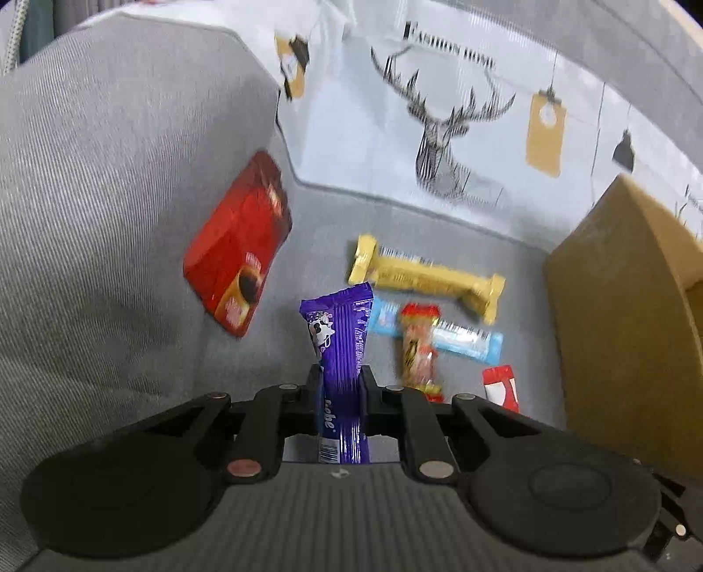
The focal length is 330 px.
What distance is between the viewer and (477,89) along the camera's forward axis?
33.1cm

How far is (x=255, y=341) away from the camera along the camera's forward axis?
0.212 meters

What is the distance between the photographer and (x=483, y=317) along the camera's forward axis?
0.778 feet

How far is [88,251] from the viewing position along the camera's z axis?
7.9 centimetres

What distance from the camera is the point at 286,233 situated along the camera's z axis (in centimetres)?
25.7

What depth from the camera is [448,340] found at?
23.2 cm

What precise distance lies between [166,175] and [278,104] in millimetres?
133

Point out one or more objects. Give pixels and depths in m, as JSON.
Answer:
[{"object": "purple candy bar", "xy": [341, 352], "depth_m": 0.144}]

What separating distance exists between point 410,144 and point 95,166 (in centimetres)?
32.9

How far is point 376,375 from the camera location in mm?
215

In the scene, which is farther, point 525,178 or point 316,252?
point 525,178

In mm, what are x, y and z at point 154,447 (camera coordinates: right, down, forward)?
(-45, 36, 62)

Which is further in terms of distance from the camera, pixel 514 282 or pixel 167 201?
pixel 514 282

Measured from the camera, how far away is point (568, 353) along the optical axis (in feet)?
0.796

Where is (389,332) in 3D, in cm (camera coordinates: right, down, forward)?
(3.4, 2.7, 23.1)

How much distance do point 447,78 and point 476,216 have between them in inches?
7.36

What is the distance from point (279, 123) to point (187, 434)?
22.6cm

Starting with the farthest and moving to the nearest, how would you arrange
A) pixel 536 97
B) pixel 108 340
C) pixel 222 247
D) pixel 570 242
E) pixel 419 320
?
pixel 536 97, pixel 570 242, pixel 419 320, pixel 222 247, pixel 108 340
